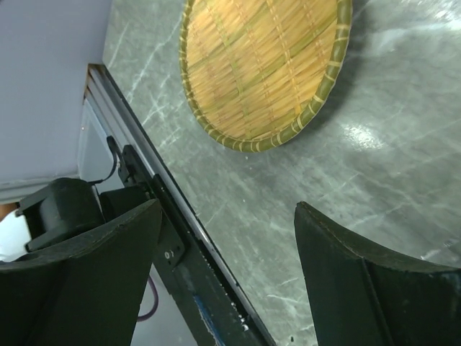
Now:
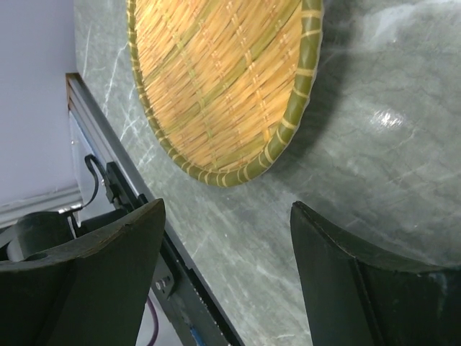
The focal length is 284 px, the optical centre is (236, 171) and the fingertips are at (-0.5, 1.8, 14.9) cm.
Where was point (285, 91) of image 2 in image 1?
[317, 78]
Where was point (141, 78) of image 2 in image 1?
[186, 67]
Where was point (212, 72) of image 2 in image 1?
[253, 65]
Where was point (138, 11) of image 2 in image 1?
[193, 14]
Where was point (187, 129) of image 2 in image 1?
[225, 109]
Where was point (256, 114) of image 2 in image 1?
[290, 95]
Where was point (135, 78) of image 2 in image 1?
[181, 66]
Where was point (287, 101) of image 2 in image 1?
[317, 85]
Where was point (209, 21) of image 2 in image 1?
[256, 28]
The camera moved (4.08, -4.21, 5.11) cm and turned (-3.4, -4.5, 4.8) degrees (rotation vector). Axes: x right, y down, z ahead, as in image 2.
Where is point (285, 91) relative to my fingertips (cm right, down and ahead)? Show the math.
Match in image 1: (317, 78)
Lens distortion: small
Without the rotation = (317, 78) rotated by (3.4, 4.5, -4.8) degrees = (335, 49)
Shift in x = 335 - 285 = 50 px
Pixels from centre = 335 - 236 = 99 px
Depth = (focal length · move right - pixels from centre · move ahead) / shift = (284 · 4.08 - 99 · 5.11) / 50 = (1158.72 - 505.89) / 50 = 652.83 / 50 = 13.1 cm
Right of the camera = (x - centre x) · depth / focal length = (285 - 236) · 13.1 / 284 = 2.3 cm
Down from the camera = (y - centre y) · depth / focal length = (91 - 171) · 13.1 / 284 = -3.7 cm
From the fingertips = (right, down, depth) - fingertips = (2.3, -3.7, 13.1) - (-0.5, 1.8, 14.9) = (2.8, -5.5, -1.8) cm
Between the fingers? no
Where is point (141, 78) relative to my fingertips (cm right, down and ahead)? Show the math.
Match in image 1: (186, 67)
Lens distortion: small
Without the rotation = (186, 67) rotated by (3.4, 4.5, -4.8) degrees = (199, 53)
Shift in x = 199 - 141 = 58 px
Pixels from centre = 199 - 236 = -37 px
Depth = (focal length · move right - pixels from centre · move ahead) / shift = (284 · 4.08 - (-37) · 5.11) / 58 = (1158.72 - (-189.07)) / 58 = 1347.79 / 58 = 23.2 cm
Right of the camera = (x - centre x) · depth / focal length = (141 - 236) · 23.2 / 284 = -7.8 cm
Down from the camera = (y - centre y) · depth / focal length = (78 - 171) · 23.2 / 284 = -7.6 cm
From the fingertips = (right, down, depth) - fingertips = (-7.8, -7.6, 23.2) - (-0.5, 1.8, 14.9) = (-7.3, -9.4, 8.3) cm
Between the fingers? no
